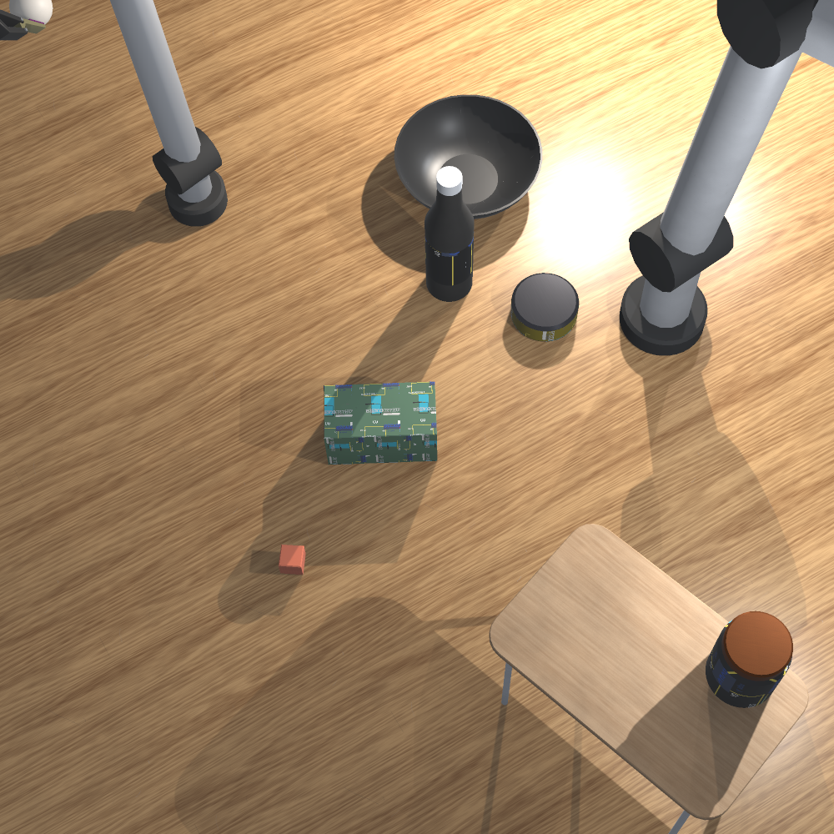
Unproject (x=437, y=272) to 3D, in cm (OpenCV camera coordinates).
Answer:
(2.5, -18.0, 187.1)

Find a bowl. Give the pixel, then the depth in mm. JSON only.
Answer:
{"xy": [471, 146], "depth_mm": 2028}

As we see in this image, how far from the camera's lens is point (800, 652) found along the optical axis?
5.621 feet

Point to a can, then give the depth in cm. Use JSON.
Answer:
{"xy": [545, 307], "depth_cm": 188.1}

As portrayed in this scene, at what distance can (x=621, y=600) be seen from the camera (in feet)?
4.981

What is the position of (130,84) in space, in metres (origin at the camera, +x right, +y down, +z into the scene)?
(-0.399, -0.463, 2.094)

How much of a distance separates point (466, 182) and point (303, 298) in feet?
0.903

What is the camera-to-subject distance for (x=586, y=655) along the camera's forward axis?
149.3 centimetres

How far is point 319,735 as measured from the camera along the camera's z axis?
1.681m

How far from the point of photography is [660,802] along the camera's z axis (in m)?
1.641

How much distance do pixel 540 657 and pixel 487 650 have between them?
0.234 m

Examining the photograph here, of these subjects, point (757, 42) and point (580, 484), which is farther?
point (580, 484)

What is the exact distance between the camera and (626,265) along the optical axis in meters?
1.947

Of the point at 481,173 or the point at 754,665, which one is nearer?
the point at 754,665

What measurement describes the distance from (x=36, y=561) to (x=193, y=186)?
1.698ft

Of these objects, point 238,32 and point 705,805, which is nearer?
point 705,805

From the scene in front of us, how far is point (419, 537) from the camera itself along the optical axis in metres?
1.785

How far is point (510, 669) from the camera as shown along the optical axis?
1.572m

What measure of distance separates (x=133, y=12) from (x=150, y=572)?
2.102ft
